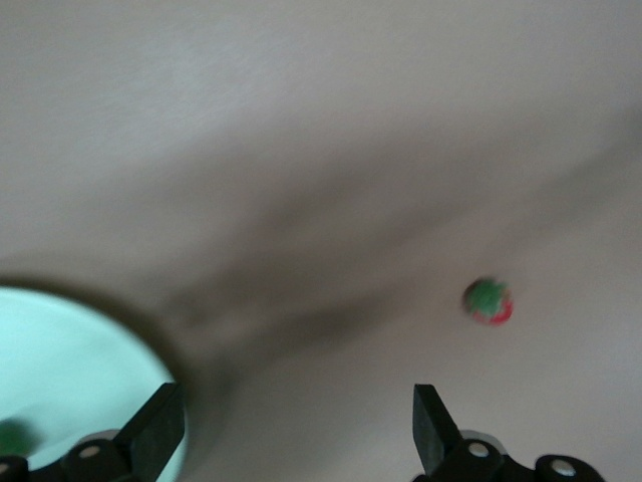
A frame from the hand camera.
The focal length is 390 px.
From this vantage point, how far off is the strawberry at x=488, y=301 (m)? 0.291m
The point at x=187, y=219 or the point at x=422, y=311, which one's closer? The point at x=187, y=219
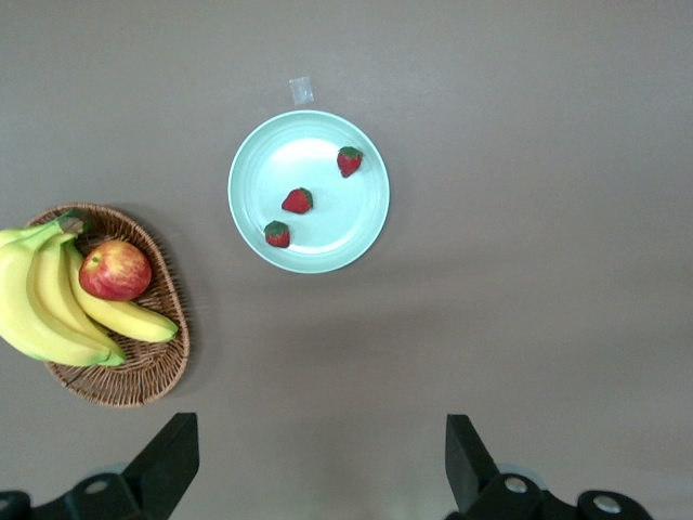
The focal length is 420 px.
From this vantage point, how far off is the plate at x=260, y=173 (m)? 0.526m
